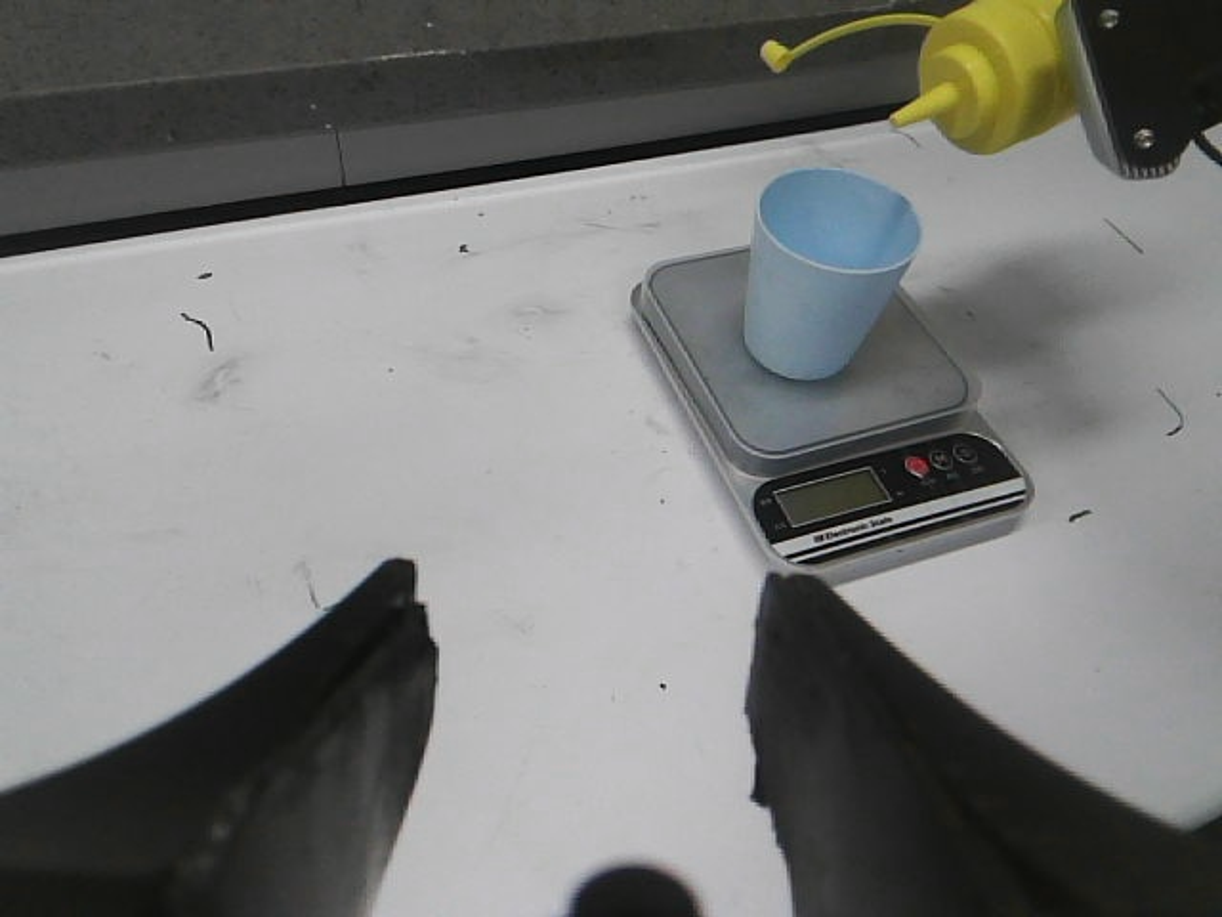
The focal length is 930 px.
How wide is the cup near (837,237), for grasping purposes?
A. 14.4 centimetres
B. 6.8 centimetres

B

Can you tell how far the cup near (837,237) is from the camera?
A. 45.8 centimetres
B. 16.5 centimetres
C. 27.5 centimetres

A

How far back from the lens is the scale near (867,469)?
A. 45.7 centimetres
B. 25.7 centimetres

A

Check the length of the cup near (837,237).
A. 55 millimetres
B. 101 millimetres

B

